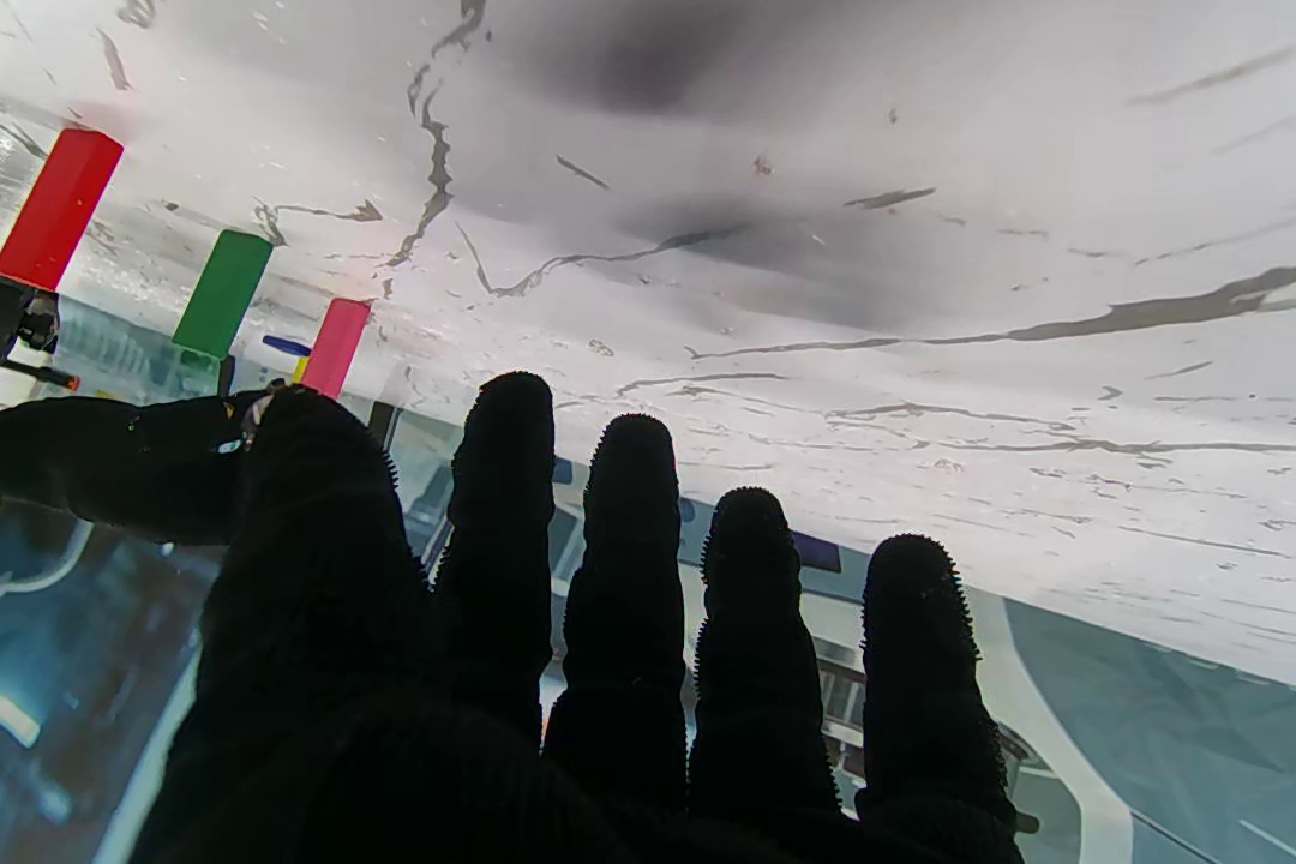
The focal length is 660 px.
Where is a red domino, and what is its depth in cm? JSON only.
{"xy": [84, 154], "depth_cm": 17.0}
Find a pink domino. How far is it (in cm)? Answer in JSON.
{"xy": [346, 319], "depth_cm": 26.8}
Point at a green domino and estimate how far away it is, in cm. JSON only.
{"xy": [239, 256], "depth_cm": 21.9}
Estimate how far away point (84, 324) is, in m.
1.03
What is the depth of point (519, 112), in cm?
9.6
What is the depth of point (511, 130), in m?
0.10
